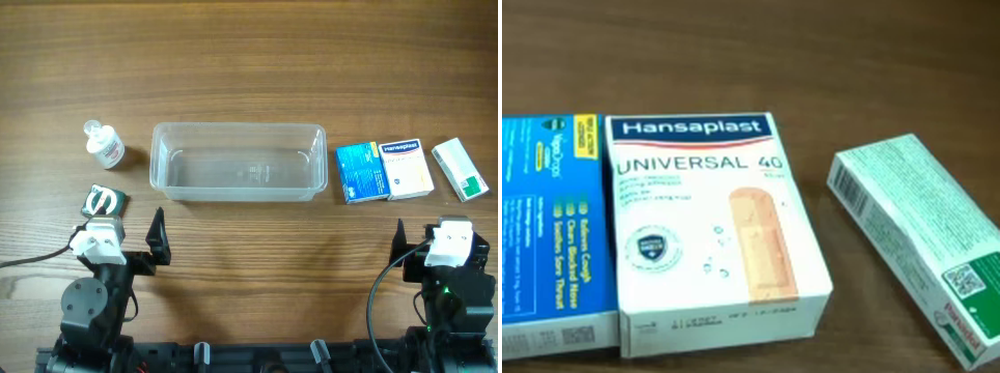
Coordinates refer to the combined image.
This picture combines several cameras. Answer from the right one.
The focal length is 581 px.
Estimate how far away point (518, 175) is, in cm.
24.2
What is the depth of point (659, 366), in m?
0.23
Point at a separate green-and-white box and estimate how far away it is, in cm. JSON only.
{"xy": [947, 250], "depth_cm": 25.9}
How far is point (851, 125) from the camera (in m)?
0.36
